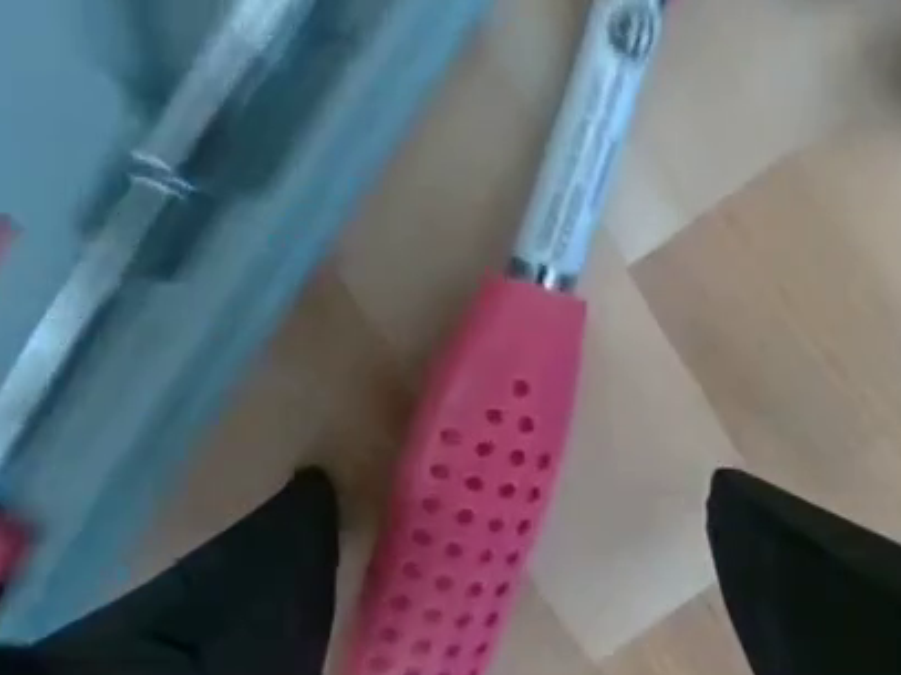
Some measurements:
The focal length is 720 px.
Tell me the up/down offset of the slimmer pink-handled driver at pixel 483,452 relative to the end effector's line of sight in the wrist image. (in centimeters) Write numbers in words.
up: one centimetre
